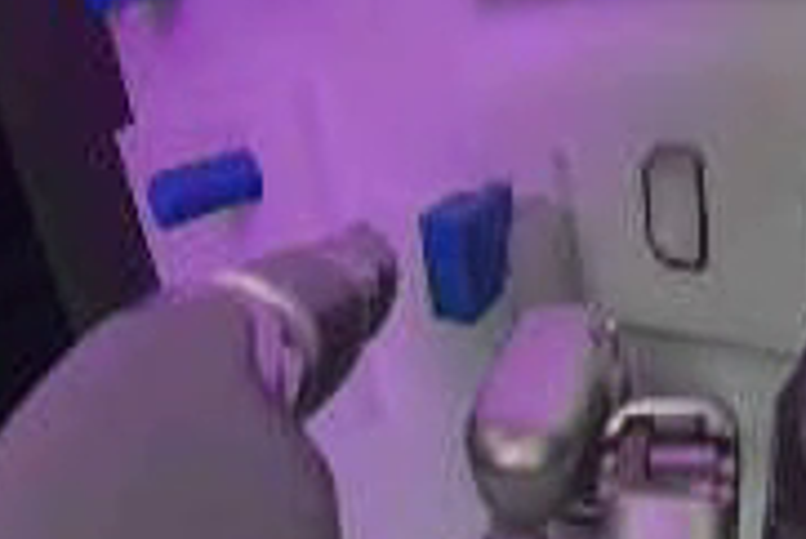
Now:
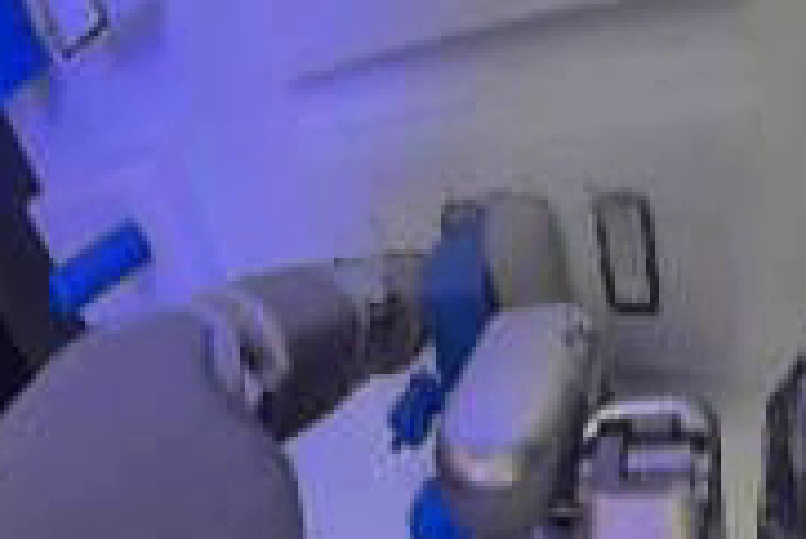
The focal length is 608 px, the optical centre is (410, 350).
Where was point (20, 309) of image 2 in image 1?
[77, 256]
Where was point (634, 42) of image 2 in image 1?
out of view
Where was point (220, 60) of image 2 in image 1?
out of view
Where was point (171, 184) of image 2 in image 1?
[304, 110]
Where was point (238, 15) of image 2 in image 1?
out of view
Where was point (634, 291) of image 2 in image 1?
out of view
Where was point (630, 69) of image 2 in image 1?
out of view
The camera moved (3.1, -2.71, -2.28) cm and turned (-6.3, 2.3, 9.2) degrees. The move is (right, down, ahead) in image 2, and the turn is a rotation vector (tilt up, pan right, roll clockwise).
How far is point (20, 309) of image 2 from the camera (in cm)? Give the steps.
Match in image 1: (77, 256)
Lens distortion: too large to triangulate
Depth ≈ 38.5 cm
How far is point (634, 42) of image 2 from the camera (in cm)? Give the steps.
Match in image 1: out of view, so can't triangulate
Depth ≈ 9.8 cm
